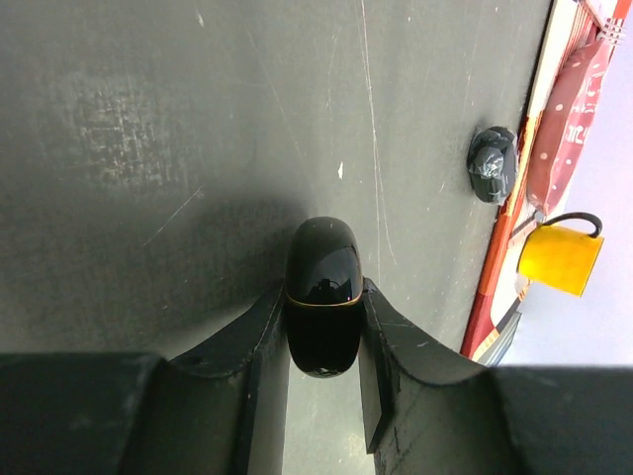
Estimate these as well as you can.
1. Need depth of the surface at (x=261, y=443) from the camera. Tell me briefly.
In camera coordinates, the surface at (x=261, y=443) has a depth of 8.9 cm.
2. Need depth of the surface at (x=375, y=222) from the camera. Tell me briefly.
In camera coordinates, the surface at (x=375, y=222) has a depth of 19.5 cm.
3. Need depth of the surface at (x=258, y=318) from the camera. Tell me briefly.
In camera coordinates, the surface at (x=258, y=318) has a depth of 10.3 cm.
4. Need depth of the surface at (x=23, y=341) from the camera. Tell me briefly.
In camera coordinates, the surface at (x=23, y=341) has a depth of 8.7 cm.
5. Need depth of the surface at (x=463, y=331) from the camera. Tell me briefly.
In camera coordinates, the surface at (x=463, y=331) has a depth of 43.4 cm.
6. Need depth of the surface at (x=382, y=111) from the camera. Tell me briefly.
In camera coordinates, the surface at (x=382, y=111) has a depth of 16.7 cm.
